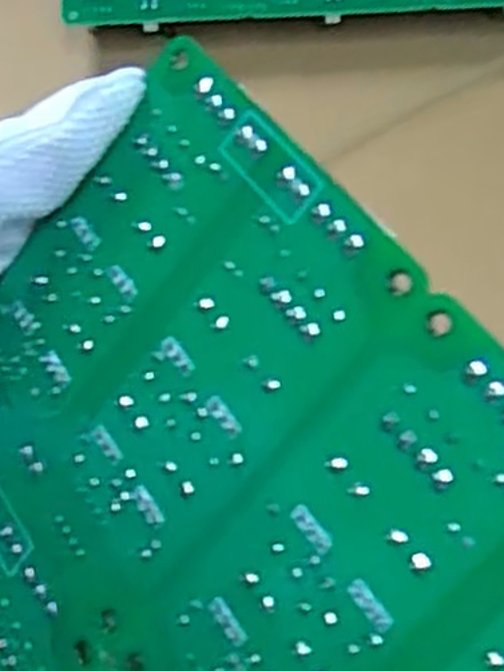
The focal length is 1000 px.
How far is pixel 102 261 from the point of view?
188mm

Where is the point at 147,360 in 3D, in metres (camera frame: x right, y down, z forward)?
(-0.019, 0.004, 0.181)

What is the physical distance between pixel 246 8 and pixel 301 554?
258 mm

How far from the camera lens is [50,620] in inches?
7.59

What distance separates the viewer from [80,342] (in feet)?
0.626

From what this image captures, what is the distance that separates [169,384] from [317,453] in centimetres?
3.2

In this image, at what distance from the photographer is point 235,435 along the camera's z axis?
0.171 m

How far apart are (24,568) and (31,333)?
0.144 ft

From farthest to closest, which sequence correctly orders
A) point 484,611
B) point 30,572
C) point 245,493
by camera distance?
point 30,572 → point 245,493 → point 484,611

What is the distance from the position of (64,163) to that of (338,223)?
0.057m

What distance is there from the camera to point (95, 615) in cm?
18.7

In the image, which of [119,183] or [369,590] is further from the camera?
[119,183]

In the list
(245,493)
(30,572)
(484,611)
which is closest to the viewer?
(484,611)

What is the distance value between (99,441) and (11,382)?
2.6cm

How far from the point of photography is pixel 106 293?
188 mm

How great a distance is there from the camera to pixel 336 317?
161mm

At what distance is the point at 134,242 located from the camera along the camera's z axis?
184 mm

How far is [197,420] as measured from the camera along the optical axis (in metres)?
0.175

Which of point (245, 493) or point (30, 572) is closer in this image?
point (245, 493)

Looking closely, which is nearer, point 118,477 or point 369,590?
point 369,590

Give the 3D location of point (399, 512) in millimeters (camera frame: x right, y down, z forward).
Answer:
(22, 26, 155)

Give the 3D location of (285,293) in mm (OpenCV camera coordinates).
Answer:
(5, -7, 166)
